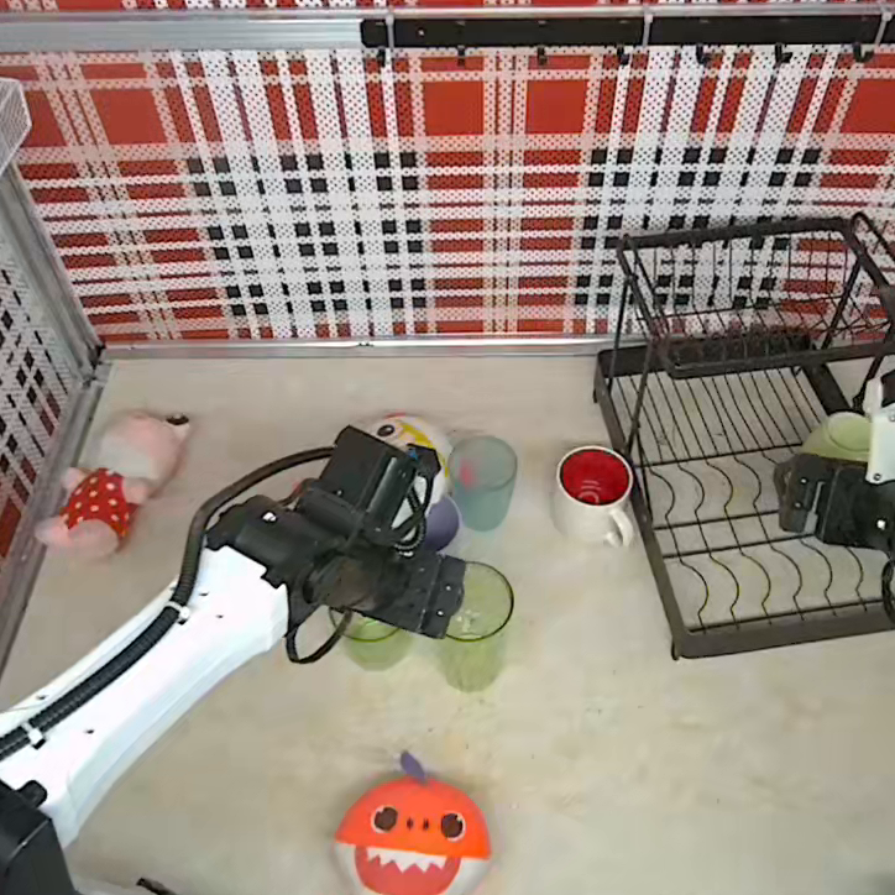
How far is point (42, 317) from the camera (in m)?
1.167
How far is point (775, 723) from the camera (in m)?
0.906
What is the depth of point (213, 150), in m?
1.047
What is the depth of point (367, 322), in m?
1.272
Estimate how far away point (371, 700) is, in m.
0.911
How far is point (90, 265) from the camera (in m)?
1.168
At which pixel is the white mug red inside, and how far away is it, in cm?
(592, 483), 106.4 cm
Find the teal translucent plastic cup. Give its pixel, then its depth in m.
(482, 472), 1.034 m
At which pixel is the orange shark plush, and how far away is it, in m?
(407, 849), 0.766 m
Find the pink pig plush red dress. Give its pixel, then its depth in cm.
(103, 497), 100.5 cm
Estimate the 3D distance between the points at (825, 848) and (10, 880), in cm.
69.5
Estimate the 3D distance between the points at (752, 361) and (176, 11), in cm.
67.2
